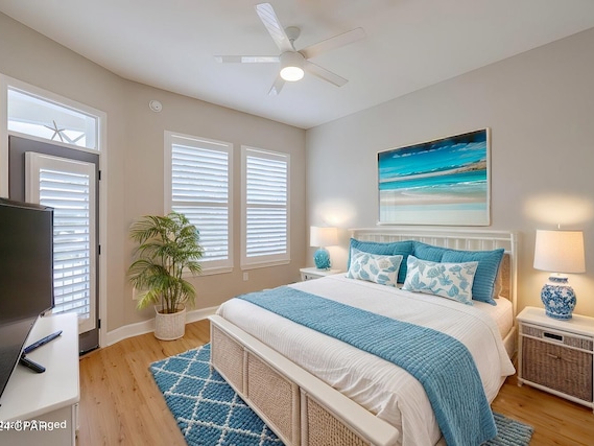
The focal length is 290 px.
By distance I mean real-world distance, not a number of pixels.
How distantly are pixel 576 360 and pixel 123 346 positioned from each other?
13.1 feet

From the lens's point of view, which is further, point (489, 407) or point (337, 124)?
point (337, 124)

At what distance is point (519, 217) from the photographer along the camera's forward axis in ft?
8.81

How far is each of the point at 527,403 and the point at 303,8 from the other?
3.31m

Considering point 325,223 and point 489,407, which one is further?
point 325,223

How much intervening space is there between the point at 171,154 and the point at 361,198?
2541 millimetres

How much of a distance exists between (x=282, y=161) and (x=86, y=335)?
10.8 feet

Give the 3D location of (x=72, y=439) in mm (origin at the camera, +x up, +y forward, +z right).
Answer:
(-832, 1150, -862)

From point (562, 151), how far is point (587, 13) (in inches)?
39.9

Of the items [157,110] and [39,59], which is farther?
[157,110]

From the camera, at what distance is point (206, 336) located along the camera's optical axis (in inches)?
133

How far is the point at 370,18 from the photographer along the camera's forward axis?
7.25 feet

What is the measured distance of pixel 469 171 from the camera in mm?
2999

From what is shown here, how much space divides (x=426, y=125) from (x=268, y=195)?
2.37 m

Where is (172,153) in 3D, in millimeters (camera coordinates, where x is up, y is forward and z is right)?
(859, 3634, -1520)

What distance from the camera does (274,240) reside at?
4.61 m

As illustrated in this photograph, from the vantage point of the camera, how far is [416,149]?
342cm

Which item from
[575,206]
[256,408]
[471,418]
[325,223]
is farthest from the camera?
[325,223]

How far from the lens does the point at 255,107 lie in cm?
400

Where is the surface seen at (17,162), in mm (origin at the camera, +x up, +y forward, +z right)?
(475, 2356, -2190)

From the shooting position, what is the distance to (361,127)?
160 inches

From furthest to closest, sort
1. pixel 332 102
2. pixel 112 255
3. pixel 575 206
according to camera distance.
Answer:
pixel 332 102 → pixel 112 255 → pixel 575 206

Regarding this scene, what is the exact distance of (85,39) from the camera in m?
2.55
